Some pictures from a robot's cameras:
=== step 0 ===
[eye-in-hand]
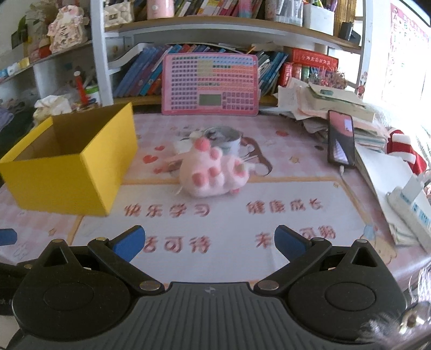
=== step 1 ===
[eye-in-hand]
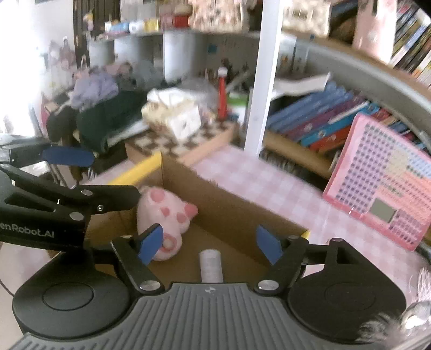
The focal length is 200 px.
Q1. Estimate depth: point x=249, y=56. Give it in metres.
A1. 0.660 m

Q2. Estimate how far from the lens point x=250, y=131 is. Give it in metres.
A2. 0.497 m

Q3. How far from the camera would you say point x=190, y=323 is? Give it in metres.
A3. 0.040 m

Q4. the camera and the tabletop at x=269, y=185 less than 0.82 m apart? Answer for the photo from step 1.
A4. Yep

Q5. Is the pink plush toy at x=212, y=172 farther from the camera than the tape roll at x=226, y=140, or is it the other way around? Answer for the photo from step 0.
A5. The tape roll

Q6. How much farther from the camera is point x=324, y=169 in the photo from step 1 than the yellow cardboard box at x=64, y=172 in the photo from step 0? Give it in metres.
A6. 0.205 m

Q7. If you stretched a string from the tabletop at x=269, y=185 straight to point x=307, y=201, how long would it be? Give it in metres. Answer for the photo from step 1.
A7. 0.096 m

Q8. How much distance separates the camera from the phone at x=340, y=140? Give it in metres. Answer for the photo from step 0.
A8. 0.413 m

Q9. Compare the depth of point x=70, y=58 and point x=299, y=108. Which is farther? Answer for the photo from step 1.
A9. Point x=70, y=58

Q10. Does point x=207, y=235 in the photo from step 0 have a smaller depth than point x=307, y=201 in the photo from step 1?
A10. Yep

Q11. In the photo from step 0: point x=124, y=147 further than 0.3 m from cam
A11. Yep

